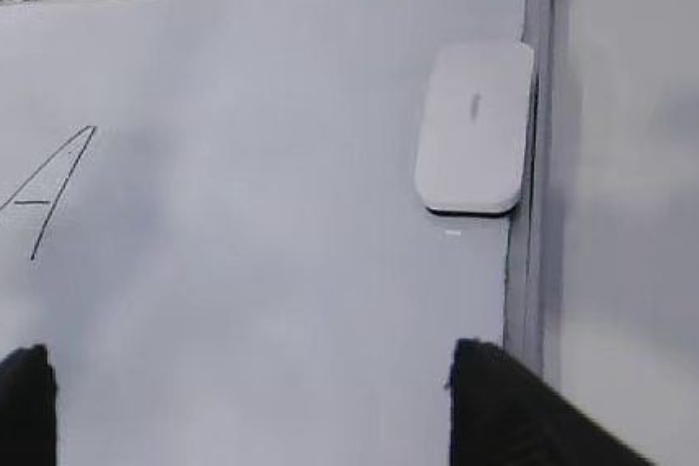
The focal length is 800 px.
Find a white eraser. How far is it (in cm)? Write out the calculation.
Pixel: (477, 94)
Edges: (423, 122), (526, 133)
Apparent span = √((526 - 423)² + (133 - 122)²) = 104 px
Actual span ≈ 6.1 cm
Distance = focal length · actual span / apparent span = 800 · 6.1 / 104 = 46.9 cm
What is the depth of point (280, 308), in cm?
48.9
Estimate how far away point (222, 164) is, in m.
0.570
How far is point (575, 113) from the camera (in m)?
0.522
